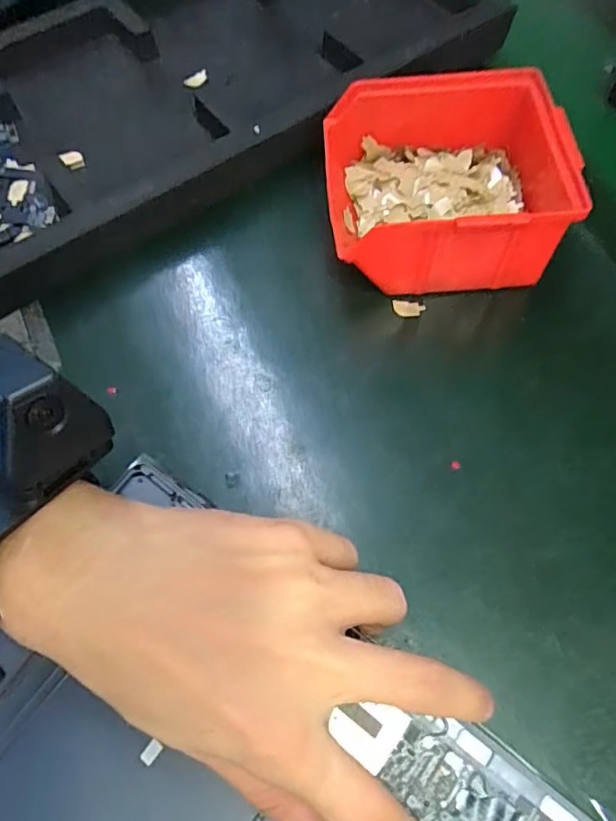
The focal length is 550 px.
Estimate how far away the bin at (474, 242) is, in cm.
33.8
